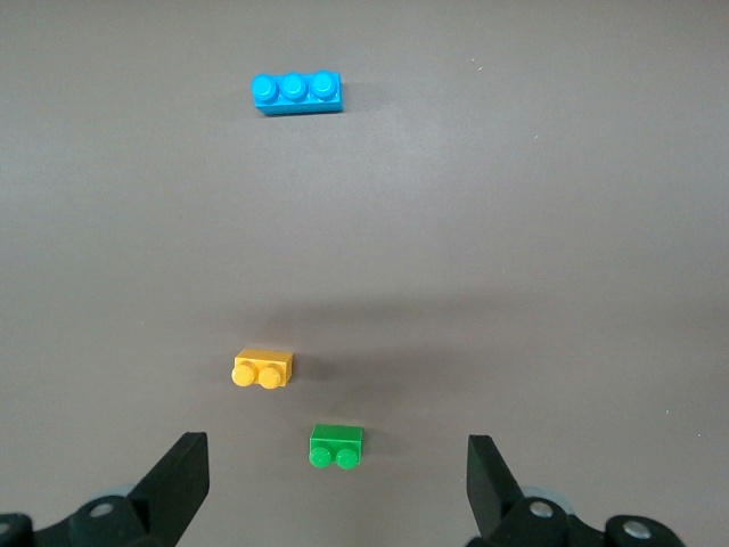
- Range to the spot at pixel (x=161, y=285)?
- 54.8 cm
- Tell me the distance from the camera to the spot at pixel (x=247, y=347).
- 55.7 cm
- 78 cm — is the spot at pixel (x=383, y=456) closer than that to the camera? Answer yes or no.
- Yes
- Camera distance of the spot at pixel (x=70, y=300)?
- 55.5 cm
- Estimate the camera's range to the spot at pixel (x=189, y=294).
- 54.9 cm
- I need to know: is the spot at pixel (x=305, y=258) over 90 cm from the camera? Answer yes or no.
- No
